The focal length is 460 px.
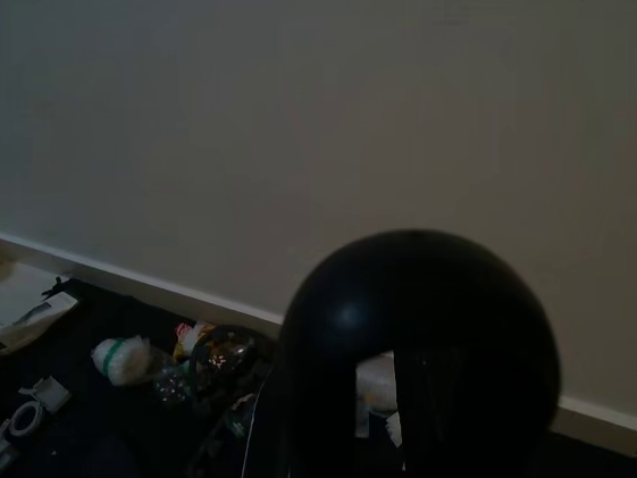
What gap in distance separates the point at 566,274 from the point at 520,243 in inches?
2.03

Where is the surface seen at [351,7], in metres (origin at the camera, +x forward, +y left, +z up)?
(0.321, -0.023, 0.166)

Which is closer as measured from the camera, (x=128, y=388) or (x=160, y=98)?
(x=160, y=98)

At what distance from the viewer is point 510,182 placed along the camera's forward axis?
37.1 centimetres

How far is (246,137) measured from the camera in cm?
44.4

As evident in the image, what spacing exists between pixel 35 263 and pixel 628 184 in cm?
91.9

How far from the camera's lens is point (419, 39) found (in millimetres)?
319

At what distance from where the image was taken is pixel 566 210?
0.37m

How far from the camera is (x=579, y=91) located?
0.30 meters

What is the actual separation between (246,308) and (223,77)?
0.35 metres

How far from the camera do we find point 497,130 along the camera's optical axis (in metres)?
0.34

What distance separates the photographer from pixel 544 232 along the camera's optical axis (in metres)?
0.39

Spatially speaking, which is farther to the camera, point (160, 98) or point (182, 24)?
point (160, 98)

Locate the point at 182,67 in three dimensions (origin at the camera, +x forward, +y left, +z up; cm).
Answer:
(41.3, 12.5, 15.7)

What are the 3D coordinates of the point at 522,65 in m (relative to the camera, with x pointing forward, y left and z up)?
(0.306, -0.139, 0.118)

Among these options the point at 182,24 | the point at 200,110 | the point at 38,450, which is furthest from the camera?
the point at 38,450

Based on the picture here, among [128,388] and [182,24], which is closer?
[182,24]

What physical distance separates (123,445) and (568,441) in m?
0.56

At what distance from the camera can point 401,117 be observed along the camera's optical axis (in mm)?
367

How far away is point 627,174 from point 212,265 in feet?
1.58

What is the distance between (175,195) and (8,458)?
0.41m

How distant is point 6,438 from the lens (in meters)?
0.62

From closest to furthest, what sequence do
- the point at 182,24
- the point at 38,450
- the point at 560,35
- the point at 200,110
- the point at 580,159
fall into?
1. the point at 560,35
2. the point at 580,159
3. the point at 182,24
4. the point at 200,110
5. the point at 38,450
